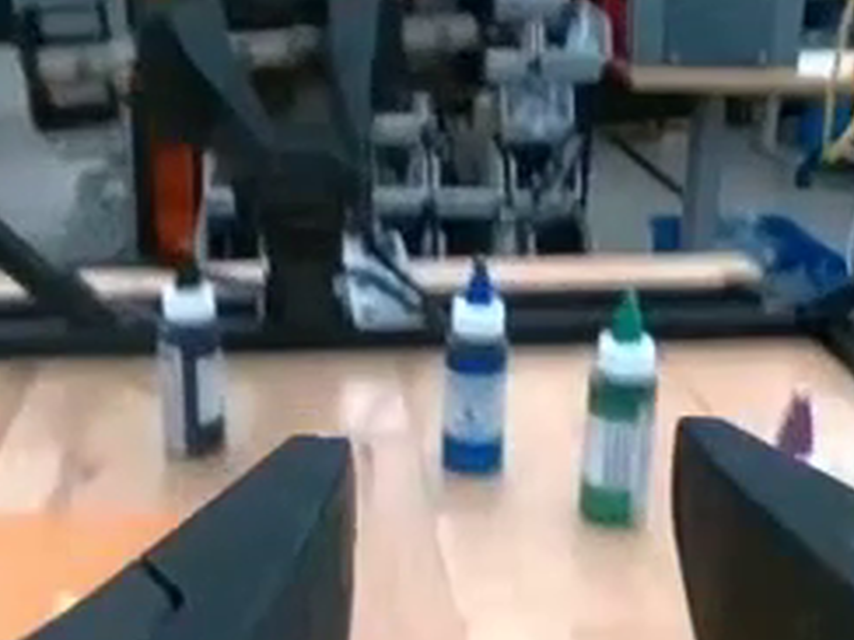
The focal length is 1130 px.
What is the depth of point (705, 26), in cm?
224.9
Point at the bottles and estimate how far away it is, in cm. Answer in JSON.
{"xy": [477, 372], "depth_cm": 58.9}
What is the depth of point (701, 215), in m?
2.64
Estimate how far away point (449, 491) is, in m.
0.59
